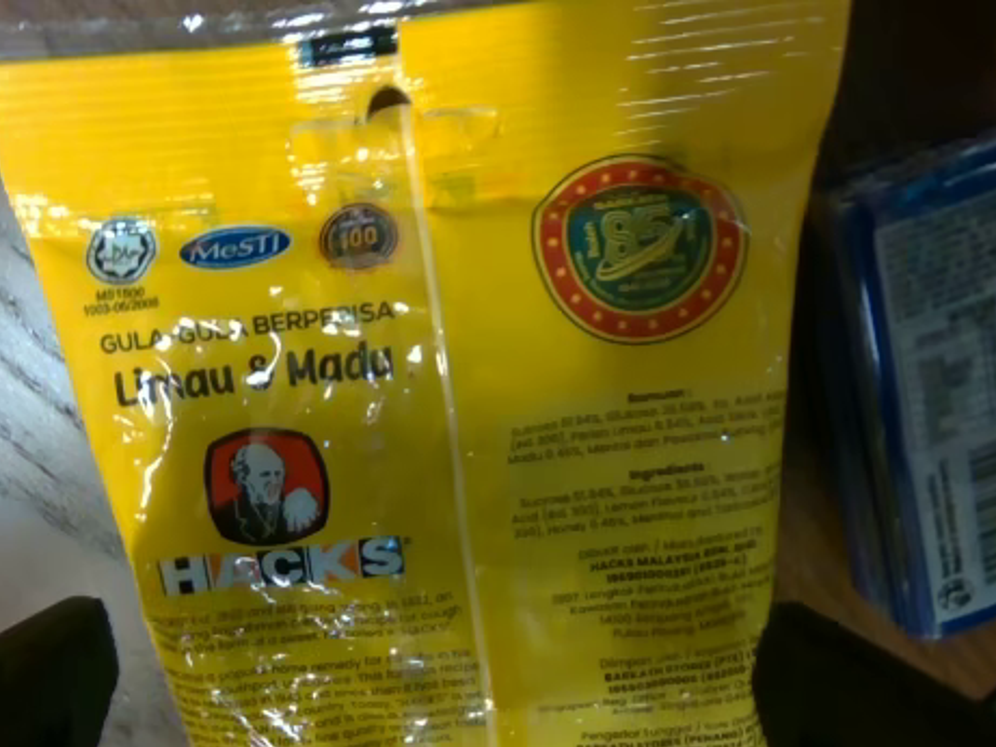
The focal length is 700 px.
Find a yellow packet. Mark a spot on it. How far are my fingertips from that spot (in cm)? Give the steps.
Where the fingertips would meet: at (421, 637), depth ≈ 9.5 cm
Yellow packet: at (411, 229), depth ≈ 8.9 cm
Forward = object depth - fingertip depth = 8.9 - 9.5 = -0.6 cm
Right of the fingertips ≈ -0.1 cm
Down from the fingertips ≈ -5.4 cm
Distance = sqrt(forward^2 + right^2 + down^2) = sqrt((-0.6)^2 + (-0.1)^2 + (-5.4)^2) = 5.4 cm
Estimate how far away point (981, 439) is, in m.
0.105
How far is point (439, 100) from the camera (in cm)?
8.7
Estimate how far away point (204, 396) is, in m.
0.091
